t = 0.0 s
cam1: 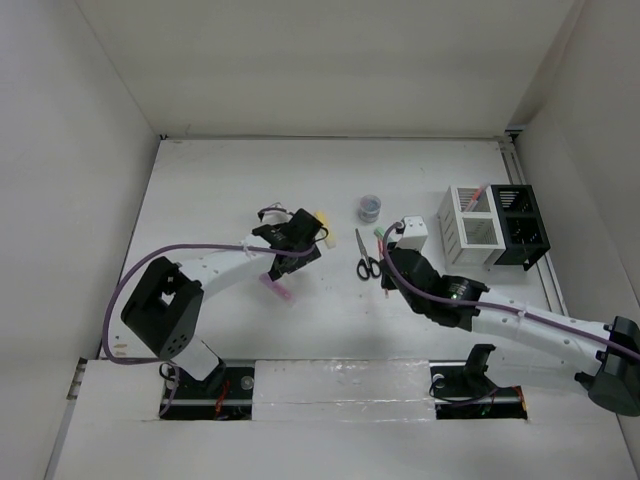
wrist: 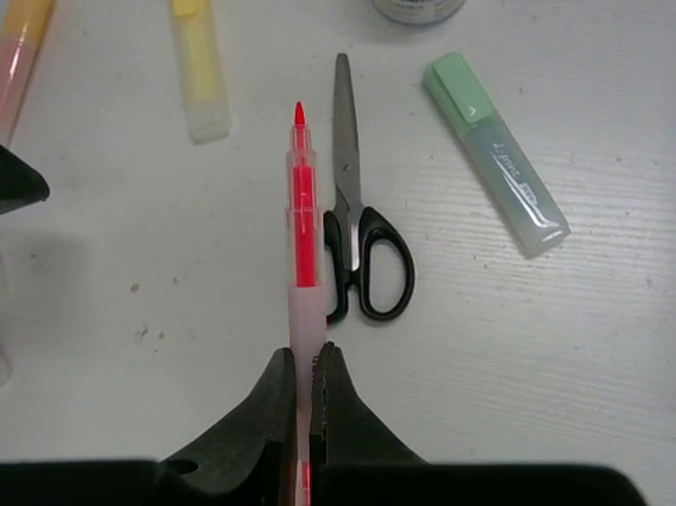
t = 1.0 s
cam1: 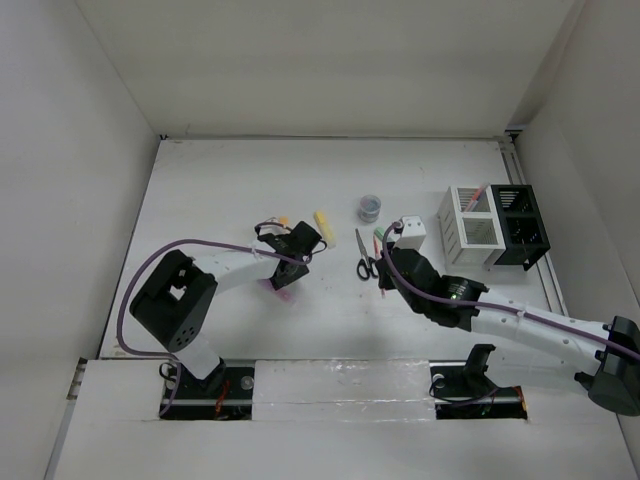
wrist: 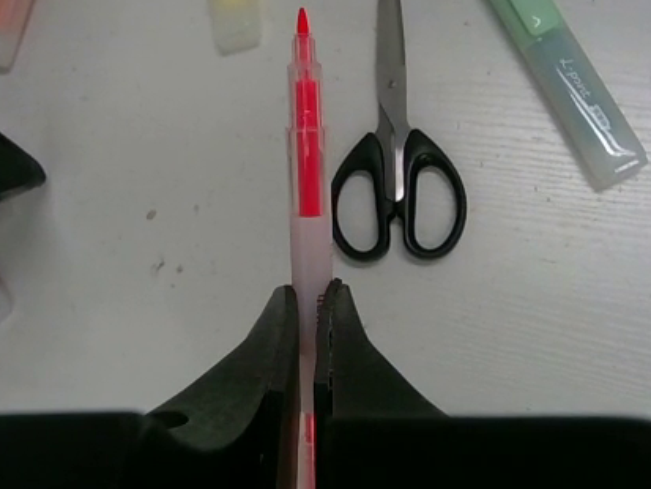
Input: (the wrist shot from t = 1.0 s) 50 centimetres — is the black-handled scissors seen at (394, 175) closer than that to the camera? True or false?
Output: True
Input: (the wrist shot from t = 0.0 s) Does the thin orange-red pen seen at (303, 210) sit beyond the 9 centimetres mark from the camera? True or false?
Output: True
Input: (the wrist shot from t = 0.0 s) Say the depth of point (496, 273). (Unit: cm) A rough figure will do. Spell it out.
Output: Twenty-nine centimetres
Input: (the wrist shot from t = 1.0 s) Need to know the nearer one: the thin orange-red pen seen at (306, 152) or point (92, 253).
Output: The thin orange-red pen seen at (306, 152)
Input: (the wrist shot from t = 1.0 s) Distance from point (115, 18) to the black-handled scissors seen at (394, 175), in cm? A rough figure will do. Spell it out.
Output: Eighteen centimetres
